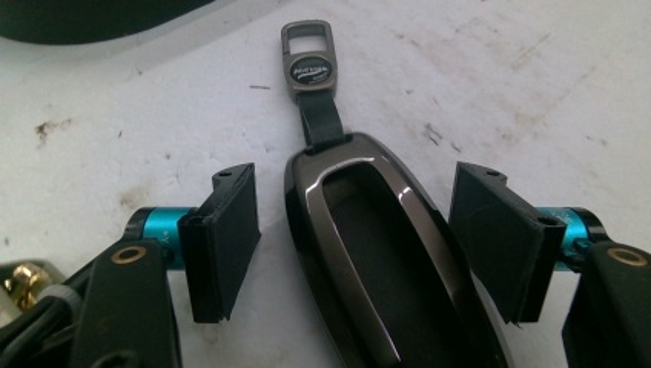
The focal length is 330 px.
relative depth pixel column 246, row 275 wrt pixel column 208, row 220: 1.4 in.
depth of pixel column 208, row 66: 5.5 in.
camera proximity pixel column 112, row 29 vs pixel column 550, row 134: Pixel column 550, row 134.
